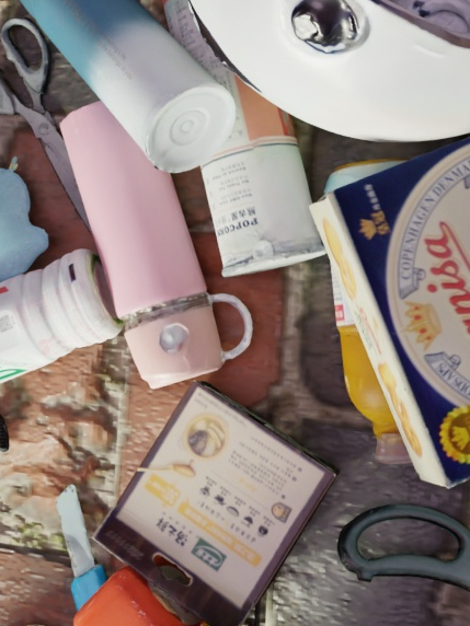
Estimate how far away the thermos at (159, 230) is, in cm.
69.8
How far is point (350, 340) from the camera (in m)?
0.61
